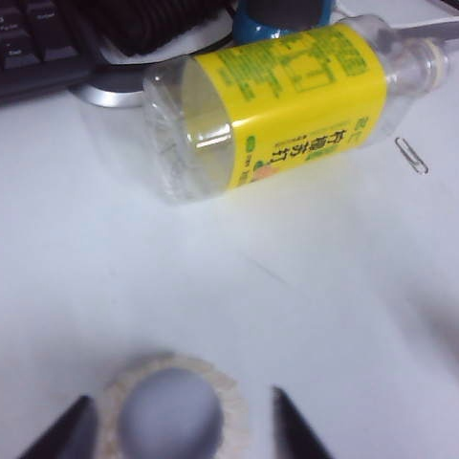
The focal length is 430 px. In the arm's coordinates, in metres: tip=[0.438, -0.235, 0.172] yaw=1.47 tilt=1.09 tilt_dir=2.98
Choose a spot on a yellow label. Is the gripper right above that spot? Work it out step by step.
Yellow label: at (304, 93)
Spot straight below the gripper: (182, 411)
Offset right in the picture ≈ 0.044 m
Offset up in the picture ≈ 0.138 m
Picture right, in the arm's axes = (cos(yaw), sin(yaw)) = (cos(1.47), sin(1.47)) = (0.101, 0.995)
Picture up, in the arm's axes = (-sin(yaw), cos(yaw)) = (-0.995, 0.101)
Move = offset right × picture right + offset up × picture up = 0.044 × (0.101, 0.995) + 0.138 × (-0.995, 0.101) = (-0.133, 0.058) m
Target = tip + move = (0.438, -0.235) + (-0.133, 0.058) = (0.305, -0.177) m
Length of the move = √((-0.133)² + 0.058²) = 0.145 m
Lined up (within 0.02 m)? 0.145 ≥ 0.02, so no
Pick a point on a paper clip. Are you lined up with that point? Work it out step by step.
Paper clip: at (407, 152)
Spot straight below the gripper: (182, 411)
Offset right in the picture ≈ 0.126 m
Offset up in the picture ≈ 0.166 m
Picture right, in the arm's axes = (cos(yaw), sin(yaw)) = (cos(1.47), sin(1.47)) = (0.101, 0.995)
Picture up, in the arm's axes = (-sin(yaw), cos(yaw)) = (-0.995, 0.101)
Move = offset right × picture right + offset up × picture up = 0.126 × (0.101, 0.995) + 0.166 × (-0.995, 0.101) = (-0.152, 0.142) m
Target = tip + move = (0.438, -0.235) + (-0.152, 0.142) = (0.286, -0.093) m
Length of the move = √((-0.152)² + 0.142²) = 0.208 m
Lined up (within 0.02 m)? 0.208 ≥ 0.02, so no
